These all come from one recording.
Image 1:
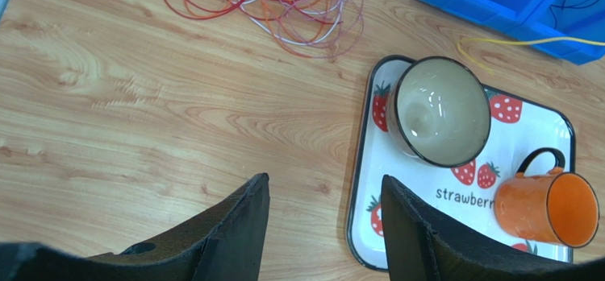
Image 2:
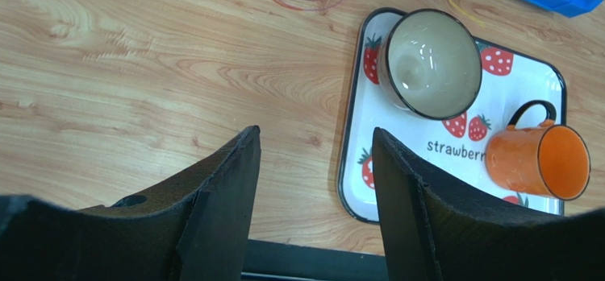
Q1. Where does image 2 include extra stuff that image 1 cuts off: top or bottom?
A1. bottom

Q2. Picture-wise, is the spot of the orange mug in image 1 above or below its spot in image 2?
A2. below

